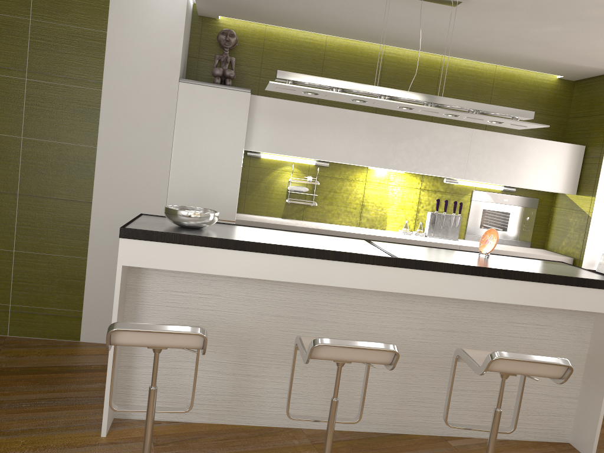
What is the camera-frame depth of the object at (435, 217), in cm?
464.5
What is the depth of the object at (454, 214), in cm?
466.6
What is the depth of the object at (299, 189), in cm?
450.1
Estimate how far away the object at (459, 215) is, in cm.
467.4
